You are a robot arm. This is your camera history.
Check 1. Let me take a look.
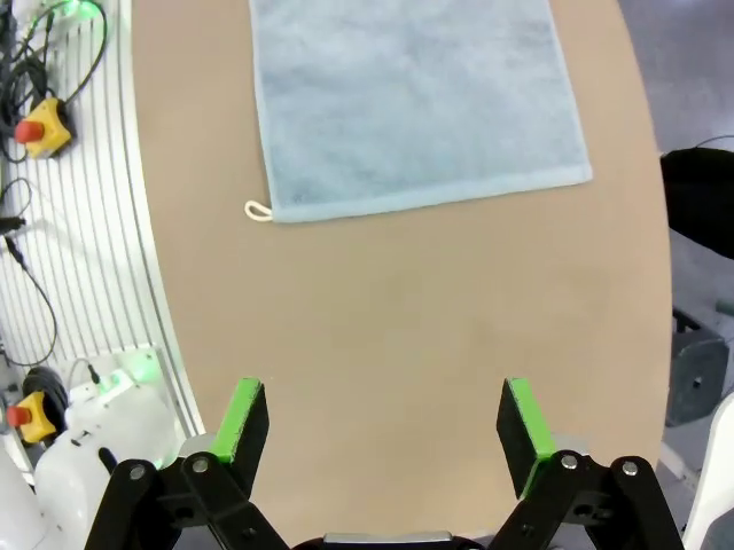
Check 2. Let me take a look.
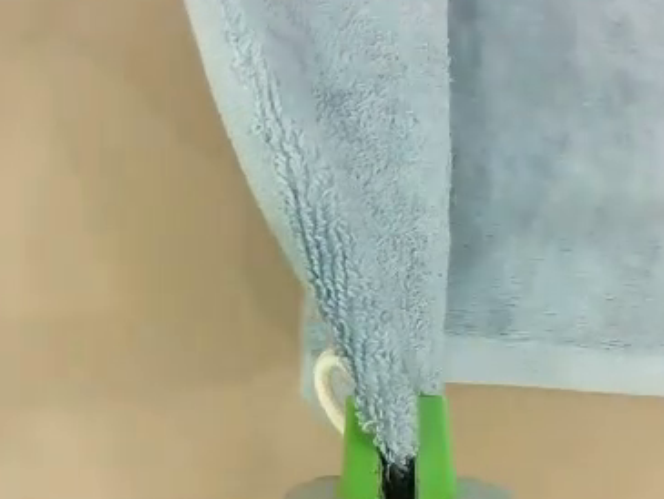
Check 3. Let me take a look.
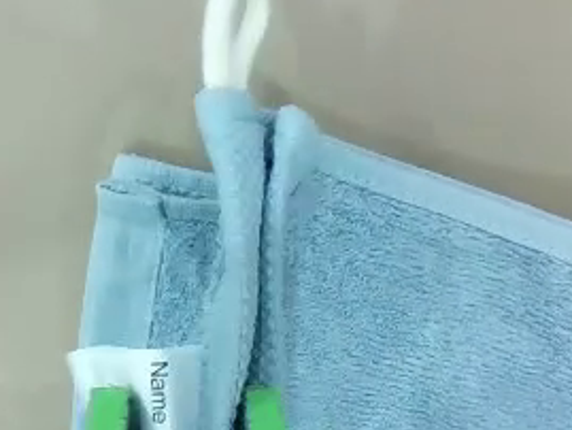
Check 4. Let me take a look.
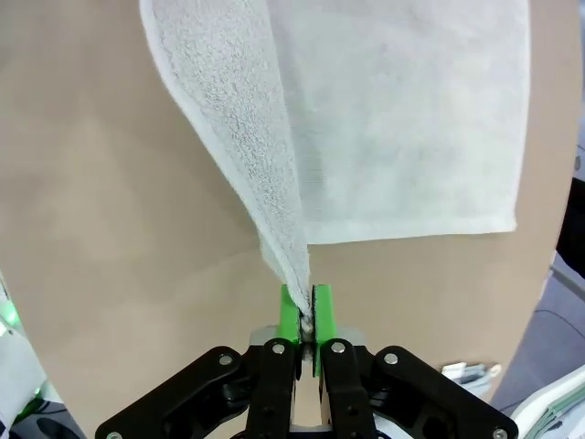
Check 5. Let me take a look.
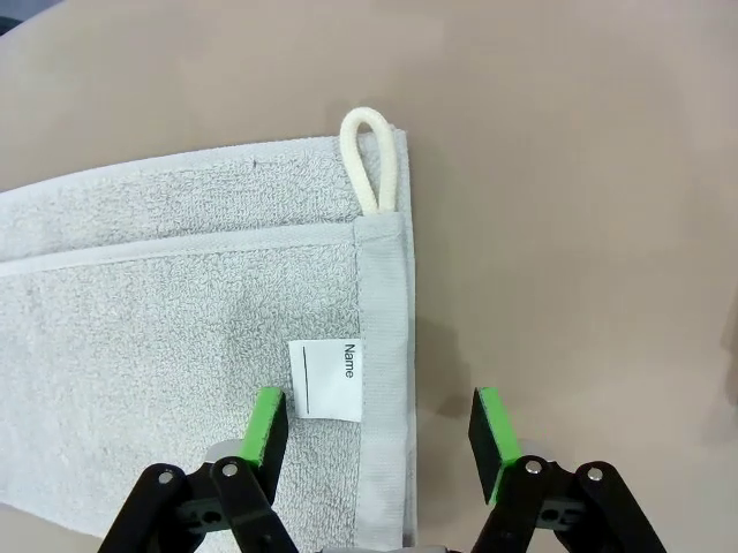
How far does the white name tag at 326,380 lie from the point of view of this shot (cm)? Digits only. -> 15.1
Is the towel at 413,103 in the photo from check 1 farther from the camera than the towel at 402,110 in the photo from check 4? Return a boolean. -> True
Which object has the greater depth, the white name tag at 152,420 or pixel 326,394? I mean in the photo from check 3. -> pixel 326,394
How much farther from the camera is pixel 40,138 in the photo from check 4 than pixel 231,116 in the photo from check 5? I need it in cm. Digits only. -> 5.6
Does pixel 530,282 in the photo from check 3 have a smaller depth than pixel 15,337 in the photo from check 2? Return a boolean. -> True
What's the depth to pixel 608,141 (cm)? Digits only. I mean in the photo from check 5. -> 13.6
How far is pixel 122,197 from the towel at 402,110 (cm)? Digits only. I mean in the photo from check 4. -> 21.8
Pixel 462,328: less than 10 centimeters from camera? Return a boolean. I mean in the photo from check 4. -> False
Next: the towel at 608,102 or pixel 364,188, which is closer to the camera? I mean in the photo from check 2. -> pixel 364,188
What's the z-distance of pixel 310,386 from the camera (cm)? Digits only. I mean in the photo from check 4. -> 30.3
